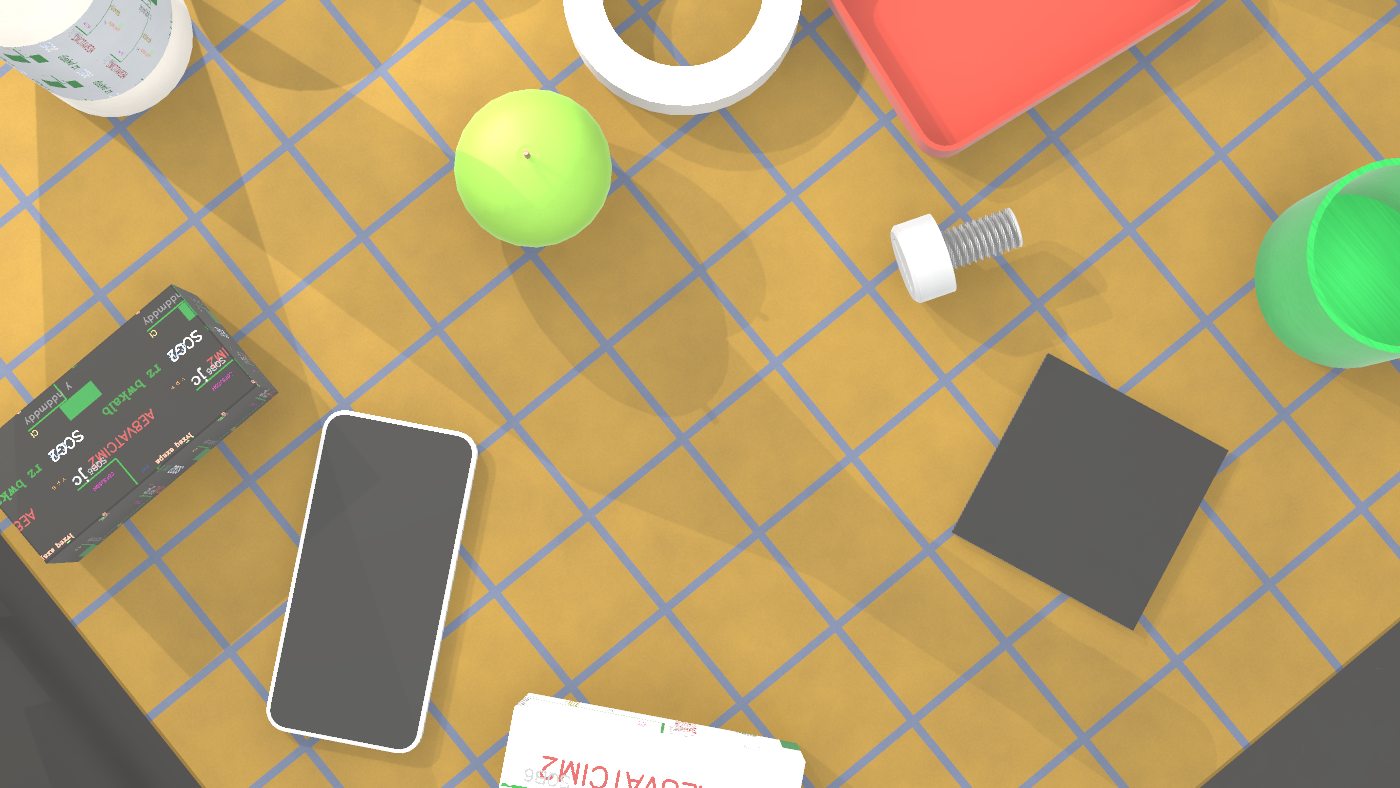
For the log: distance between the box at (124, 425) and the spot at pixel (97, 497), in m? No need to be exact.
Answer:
0.03
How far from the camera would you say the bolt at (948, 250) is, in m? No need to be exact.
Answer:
1.00
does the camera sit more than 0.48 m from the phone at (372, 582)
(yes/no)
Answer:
Yes.
